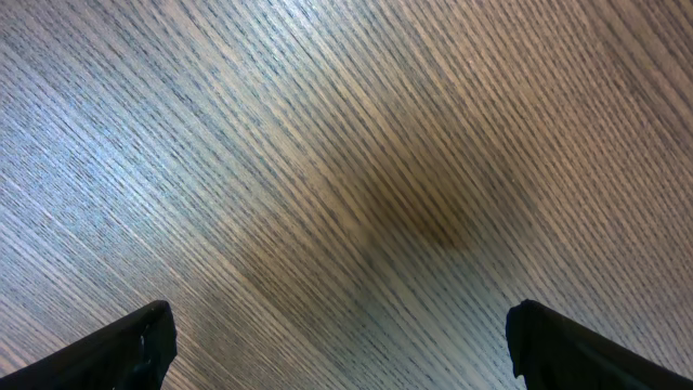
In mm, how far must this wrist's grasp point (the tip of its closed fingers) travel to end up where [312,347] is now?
40

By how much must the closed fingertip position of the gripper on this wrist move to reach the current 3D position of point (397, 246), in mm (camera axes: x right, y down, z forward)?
(17, -17, 23)

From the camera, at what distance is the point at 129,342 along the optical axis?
0.249 ft

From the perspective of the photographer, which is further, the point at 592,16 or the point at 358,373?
the point at 358,373

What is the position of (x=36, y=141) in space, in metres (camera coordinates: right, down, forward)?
(-0.102, -0.018, 0.113)

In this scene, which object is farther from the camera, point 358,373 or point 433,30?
point 358,373

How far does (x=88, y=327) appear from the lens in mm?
128

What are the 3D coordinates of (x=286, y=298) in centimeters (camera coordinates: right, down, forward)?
(-2.2, 3.6, 12.3)

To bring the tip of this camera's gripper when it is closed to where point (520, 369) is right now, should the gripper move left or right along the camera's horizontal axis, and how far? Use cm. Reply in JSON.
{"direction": "right", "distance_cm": 4.7}

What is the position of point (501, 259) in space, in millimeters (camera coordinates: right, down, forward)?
(52, 21, 119)

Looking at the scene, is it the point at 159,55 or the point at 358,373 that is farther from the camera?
the point at 358,373

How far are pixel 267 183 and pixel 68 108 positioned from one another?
0.221ft

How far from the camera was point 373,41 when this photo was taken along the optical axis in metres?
0.105

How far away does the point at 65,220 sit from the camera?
0.119 m

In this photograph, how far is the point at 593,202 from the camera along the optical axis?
4.48 inches

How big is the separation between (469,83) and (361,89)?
0.033 metres

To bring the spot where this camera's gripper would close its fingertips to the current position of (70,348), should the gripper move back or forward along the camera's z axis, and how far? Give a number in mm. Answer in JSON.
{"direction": "back", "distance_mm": 29}

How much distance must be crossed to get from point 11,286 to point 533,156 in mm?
185

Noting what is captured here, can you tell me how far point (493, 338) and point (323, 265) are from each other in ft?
0.218

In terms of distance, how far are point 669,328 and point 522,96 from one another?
0.099 metres

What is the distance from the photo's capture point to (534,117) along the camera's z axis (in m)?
0.108

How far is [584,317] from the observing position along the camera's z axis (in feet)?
0.403

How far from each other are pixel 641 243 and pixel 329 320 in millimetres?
109

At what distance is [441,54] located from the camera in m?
0.105

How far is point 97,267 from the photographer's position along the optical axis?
0.401 ft
